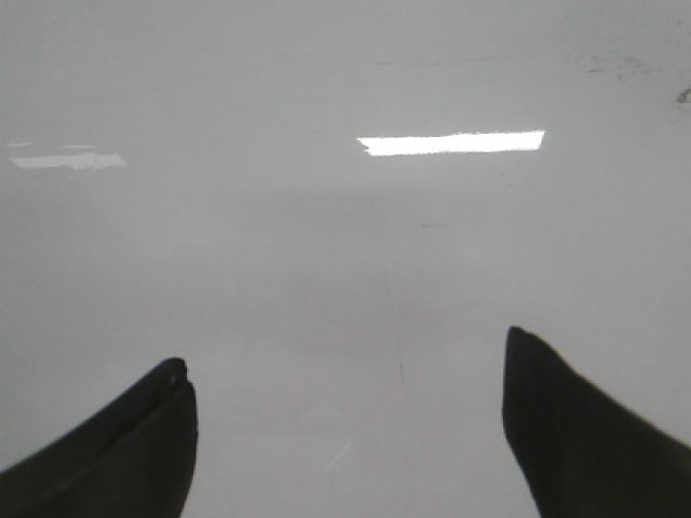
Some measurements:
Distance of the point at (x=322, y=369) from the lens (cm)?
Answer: 34.9 centimetres.
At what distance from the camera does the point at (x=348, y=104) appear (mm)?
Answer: 324 millimetres.
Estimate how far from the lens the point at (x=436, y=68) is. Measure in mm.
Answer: 316 millimetres.
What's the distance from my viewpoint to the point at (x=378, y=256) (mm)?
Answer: 335 millimetres.
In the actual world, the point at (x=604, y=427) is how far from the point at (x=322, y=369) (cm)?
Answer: 27.9 centimetres.
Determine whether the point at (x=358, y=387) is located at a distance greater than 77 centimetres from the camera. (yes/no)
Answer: No.
